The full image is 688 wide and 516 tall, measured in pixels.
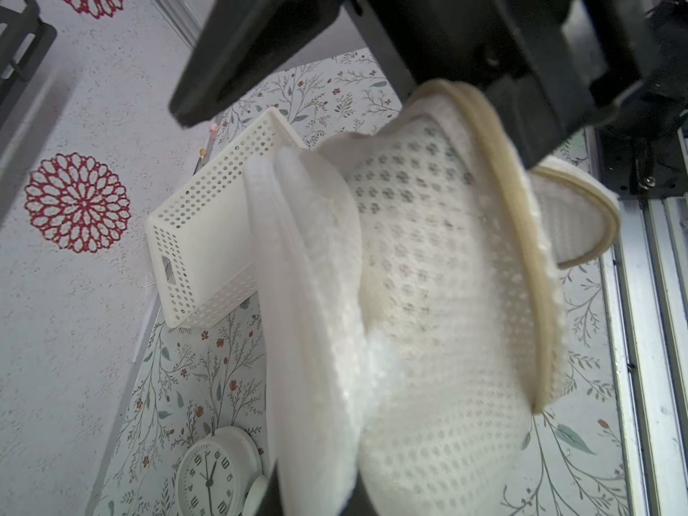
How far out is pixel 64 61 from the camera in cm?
44.6

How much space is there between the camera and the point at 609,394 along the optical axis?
32.9 cm

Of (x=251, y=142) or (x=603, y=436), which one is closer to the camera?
(x=603, y=436)

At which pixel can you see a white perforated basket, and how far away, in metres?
(204, 237), 0.577 metres

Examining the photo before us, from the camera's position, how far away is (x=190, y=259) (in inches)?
22.36

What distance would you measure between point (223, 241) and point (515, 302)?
555 mm

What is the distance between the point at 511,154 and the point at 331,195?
43 mm

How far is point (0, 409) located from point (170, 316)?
27.7cm

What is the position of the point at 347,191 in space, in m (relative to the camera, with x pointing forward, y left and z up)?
(0.074, 0.000, 0.016)

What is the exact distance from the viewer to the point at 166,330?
1.761 ft

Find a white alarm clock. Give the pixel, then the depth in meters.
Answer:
(213, 473), 0.378 meters

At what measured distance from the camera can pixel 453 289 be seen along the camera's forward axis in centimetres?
8.0

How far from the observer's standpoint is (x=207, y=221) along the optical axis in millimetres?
588

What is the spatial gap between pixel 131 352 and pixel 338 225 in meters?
0.69

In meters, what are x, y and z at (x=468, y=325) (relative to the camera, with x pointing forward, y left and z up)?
(0.088, -0.036, -0.018)

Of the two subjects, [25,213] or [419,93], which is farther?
[25,213]

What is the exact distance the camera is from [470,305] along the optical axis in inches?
3.32

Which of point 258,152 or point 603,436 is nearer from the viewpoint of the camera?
point 603,436

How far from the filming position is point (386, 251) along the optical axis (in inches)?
2.92
